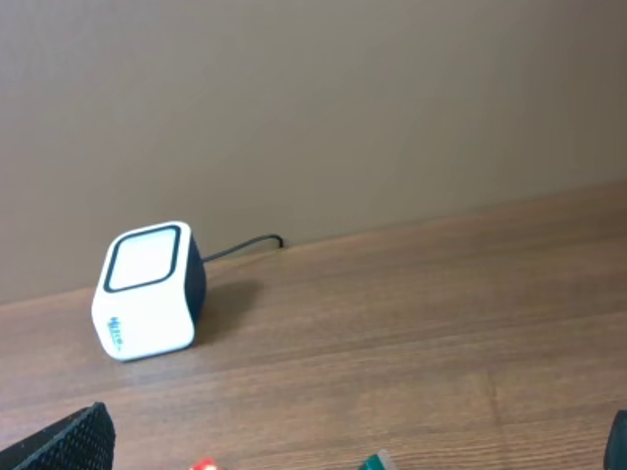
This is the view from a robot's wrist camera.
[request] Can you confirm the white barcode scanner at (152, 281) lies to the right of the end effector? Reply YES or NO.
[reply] NO
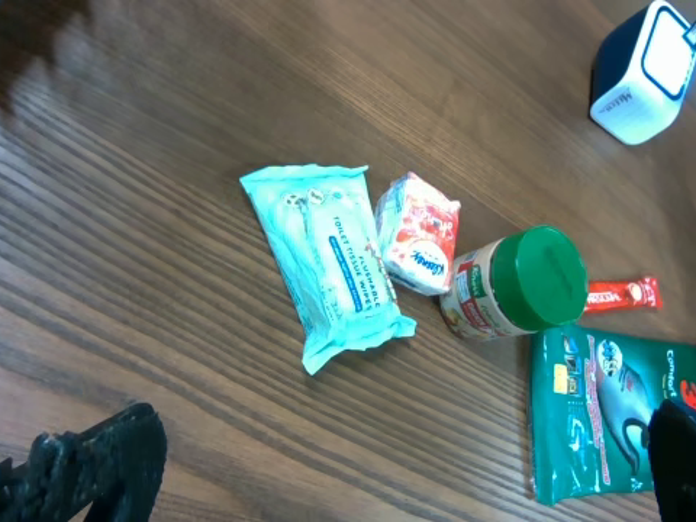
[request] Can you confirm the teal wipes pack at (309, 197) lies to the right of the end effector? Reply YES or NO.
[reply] NO
